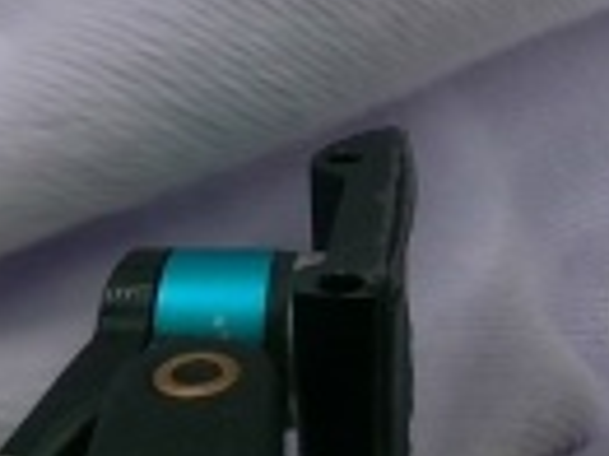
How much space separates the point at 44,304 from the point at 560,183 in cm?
6.9

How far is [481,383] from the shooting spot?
11.1 cm

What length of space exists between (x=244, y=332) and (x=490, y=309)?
46 millimetres

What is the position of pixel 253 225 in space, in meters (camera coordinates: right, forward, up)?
(-0.006, 0.131, 0.000)

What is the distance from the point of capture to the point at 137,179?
0.123m

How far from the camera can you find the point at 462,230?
0.419 ft

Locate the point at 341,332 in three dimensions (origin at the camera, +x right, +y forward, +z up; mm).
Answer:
(3, 76, -8)

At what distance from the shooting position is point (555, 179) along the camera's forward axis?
138 mm

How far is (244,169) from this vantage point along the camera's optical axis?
13.5 cm

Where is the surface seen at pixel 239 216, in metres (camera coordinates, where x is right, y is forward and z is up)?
(-0.008, 0.133, 0.002)

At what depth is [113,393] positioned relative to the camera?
71 millimetres

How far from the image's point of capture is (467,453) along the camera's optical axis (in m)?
0.104

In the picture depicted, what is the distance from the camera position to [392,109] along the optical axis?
0.463ft

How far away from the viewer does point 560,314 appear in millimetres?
126
